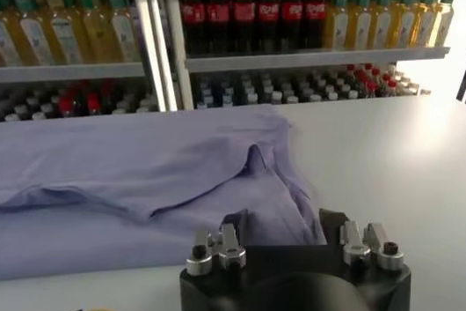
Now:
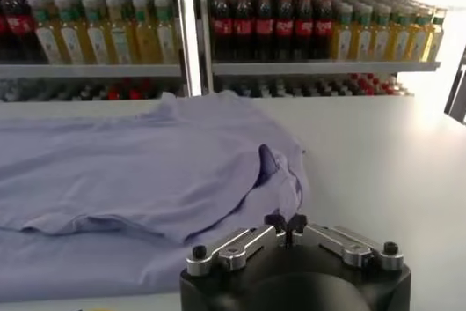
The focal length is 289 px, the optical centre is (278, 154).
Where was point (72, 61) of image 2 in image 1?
[5, 62]
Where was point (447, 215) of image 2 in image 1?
out of view
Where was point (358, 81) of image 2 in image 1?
[355, 72]
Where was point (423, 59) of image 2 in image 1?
[430, 44]
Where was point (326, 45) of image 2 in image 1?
[319, 31]
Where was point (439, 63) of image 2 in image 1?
[447, 49]
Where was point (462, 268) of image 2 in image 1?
out of view
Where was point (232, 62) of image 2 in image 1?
[208, 56]
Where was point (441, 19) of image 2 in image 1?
out of view
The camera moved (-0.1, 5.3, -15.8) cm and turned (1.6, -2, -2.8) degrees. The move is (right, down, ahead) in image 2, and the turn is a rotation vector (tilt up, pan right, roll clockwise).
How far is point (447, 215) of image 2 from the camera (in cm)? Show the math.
Match in image 1: out of view, so can't triangulate
Depth ~ 29.6 cm
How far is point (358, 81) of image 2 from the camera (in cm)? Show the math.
Match in image 1: (355, 72)
Lens distortion: small
With the camera's turn undone = (355, 72) rotated by (-1.6, 2, 2.8) degrees = (369, 84)
Disparity in x = 369 - 358 = 11 px
Pixels from centre = 369 - 278 = 91 px
Depth = (focal length * move right - pixels from centre * move ahead) / disparity = (289 * (-0.1) - 91 * (-15.8)) / 11 = (-28.9 - (-1437.8)) / 11 = 1408.9 / 11 = 128.1 cm
